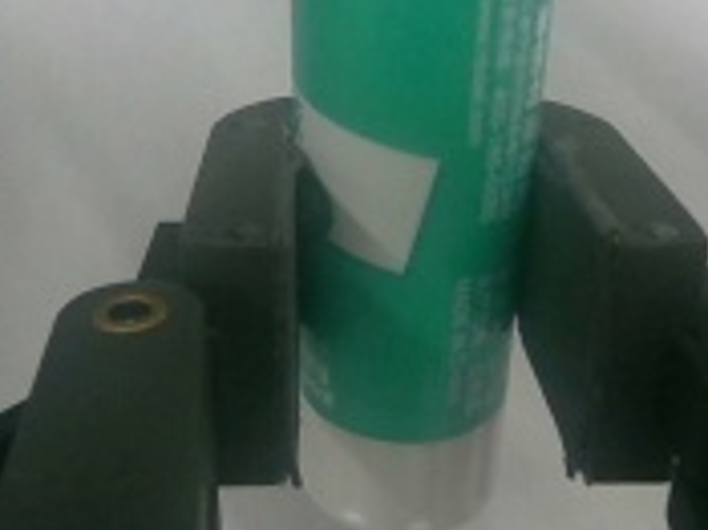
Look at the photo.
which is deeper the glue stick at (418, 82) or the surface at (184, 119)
surface at (184, 119)
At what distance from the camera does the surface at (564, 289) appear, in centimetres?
7.6
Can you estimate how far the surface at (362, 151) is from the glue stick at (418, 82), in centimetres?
0.8
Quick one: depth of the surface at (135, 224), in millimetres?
177
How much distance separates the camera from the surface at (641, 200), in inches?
2.8
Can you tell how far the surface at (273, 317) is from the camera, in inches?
2.7
